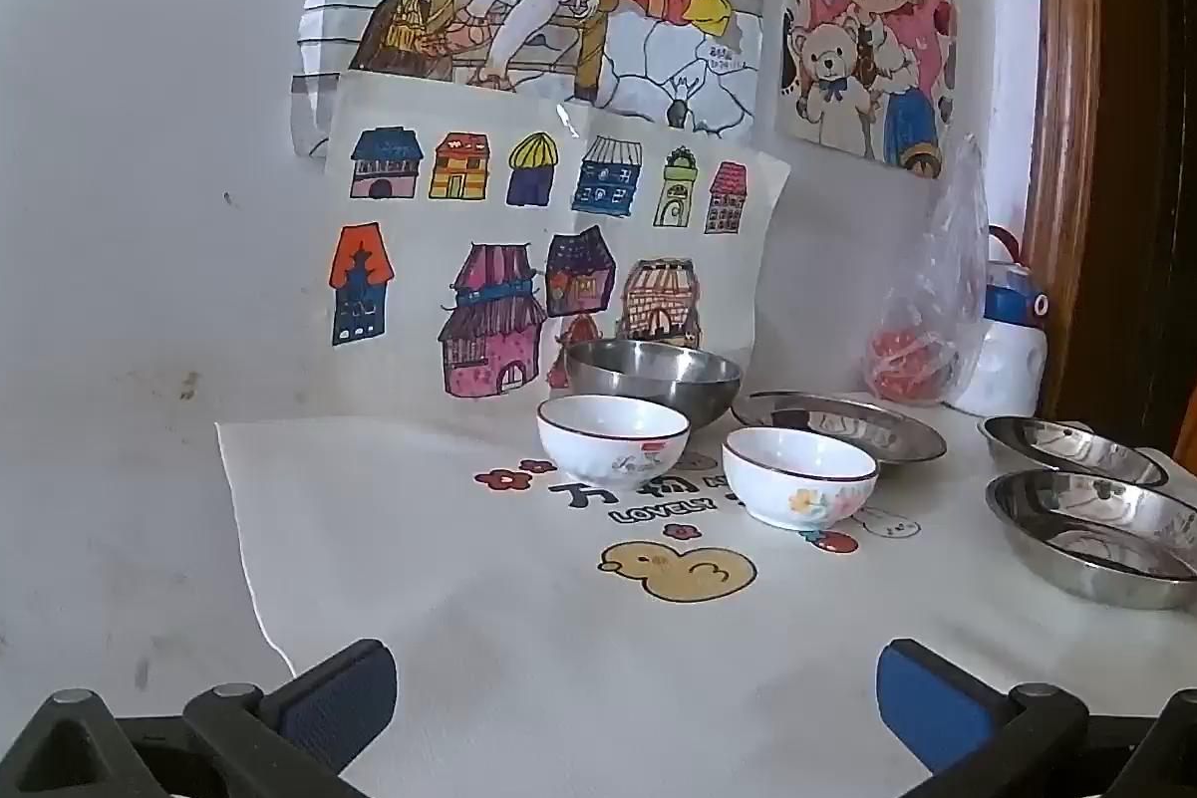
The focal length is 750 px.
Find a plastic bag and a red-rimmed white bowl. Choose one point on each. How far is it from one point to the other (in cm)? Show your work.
Plastic bag: at (924, 345), depth ≈ 67.9 cm
Red-rimmed white bowl: at (796, 479), depth ≈ 36.2 cm
Difference across the image ≈ 23.6 cm
Depth difference = 67.9 - 36.2 = 31.7 cm
Straight-line distance = sqrt(difference across the image^2 + depth difference^2) = sqrt(23.6^2 + 31.7^2) = 39.5 cm
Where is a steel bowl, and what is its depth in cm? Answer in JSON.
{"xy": [1145, 547], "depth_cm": 38.0}
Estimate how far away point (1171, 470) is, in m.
0.571
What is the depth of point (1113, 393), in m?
0.815
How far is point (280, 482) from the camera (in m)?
0.371
